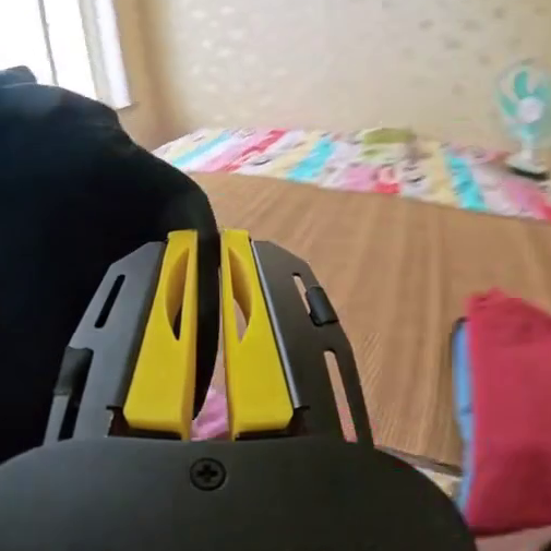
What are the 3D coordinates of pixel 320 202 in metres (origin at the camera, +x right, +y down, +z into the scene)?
(0.165, -0.256, 1.079)

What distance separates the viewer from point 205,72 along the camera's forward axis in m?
1.975

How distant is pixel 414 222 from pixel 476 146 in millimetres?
1101

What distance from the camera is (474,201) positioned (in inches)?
41.59

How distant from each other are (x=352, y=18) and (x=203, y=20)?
1116 millimetres

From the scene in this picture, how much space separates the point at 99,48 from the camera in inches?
70.00

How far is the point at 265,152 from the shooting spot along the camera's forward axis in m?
1.601

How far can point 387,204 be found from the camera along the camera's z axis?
3.443 feet

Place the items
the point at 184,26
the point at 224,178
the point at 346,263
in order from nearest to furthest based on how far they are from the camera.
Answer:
the point at 346,263 → the point at 224,178 → the point at 184,26

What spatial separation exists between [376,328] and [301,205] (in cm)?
58.1

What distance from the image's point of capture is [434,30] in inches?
49.17

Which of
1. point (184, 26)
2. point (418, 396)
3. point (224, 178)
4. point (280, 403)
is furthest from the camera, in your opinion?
point (184, 26)

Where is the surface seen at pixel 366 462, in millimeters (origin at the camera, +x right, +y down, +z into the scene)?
(19, 36, 54)

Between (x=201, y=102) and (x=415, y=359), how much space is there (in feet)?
7.791

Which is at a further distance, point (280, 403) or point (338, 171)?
point (338, 171)

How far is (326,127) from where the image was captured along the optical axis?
1876 millimetres

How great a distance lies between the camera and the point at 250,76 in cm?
187.5

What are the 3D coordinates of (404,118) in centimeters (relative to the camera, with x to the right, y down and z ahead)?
(81.4, -90.0, 163.5)

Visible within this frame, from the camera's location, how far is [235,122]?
2.143m

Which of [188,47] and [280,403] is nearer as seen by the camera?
[280,403]

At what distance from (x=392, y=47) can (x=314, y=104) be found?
621 millimetres

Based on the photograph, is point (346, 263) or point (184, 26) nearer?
point (346, 263)

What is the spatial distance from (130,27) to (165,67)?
1.558 feet
